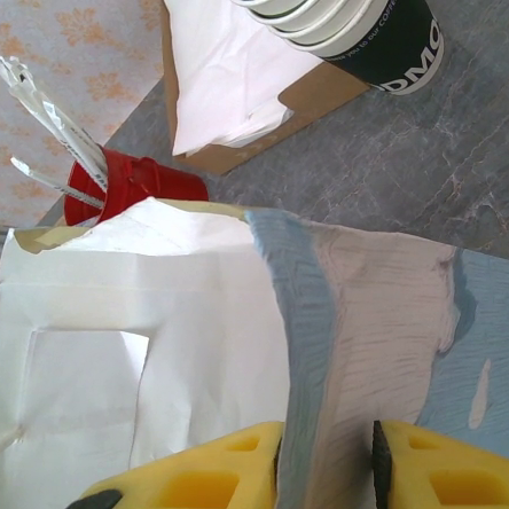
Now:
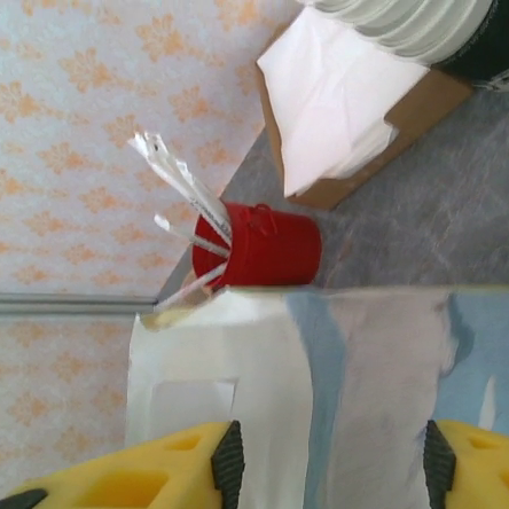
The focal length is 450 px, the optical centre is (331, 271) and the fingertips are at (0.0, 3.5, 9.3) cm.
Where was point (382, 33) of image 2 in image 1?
[276, 18]
